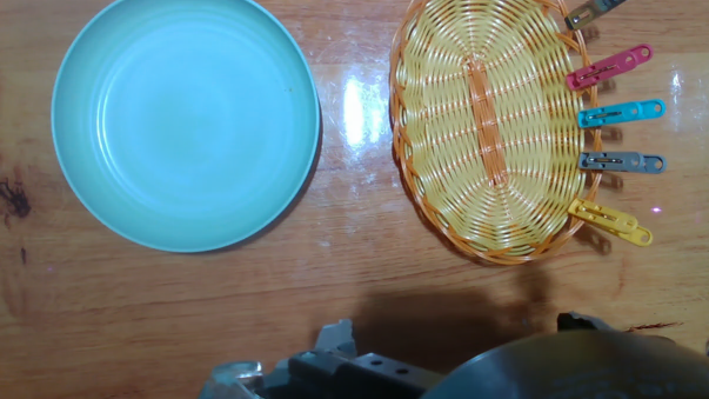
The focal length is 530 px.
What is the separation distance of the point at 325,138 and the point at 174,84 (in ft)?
0.411

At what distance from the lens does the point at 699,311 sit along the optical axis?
0.424m

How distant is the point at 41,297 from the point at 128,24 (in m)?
0.227

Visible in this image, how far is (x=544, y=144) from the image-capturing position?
417 mm

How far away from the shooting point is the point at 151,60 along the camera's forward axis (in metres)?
0.423

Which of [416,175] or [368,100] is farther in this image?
[368,100]

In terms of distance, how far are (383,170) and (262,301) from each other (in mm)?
144

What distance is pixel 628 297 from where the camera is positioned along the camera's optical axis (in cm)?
42.5

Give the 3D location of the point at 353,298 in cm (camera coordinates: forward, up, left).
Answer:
(42.8, -8.0, 0.1)

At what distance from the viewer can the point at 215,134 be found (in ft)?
1.392

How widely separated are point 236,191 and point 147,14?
15.0 cm

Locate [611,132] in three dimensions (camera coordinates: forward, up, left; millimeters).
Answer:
(423, 53, -205)

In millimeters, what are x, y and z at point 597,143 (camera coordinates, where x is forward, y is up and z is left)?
(389, 41, -178)

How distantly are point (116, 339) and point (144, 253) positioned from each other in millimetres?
73

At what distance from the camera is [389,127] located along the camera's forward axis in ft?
1.399

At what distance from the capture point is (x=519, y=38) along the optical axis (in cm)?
41.3

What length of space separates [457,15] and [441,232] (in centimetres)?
16.8

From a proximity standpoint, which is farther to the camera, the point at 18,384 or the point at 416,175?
the point at 18,384

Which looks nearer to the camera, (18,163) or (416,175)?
(416,175)

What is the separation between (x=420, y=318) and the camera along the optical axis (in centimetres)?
42.7

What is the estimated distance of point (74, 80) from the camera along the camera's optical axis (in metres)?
0.410
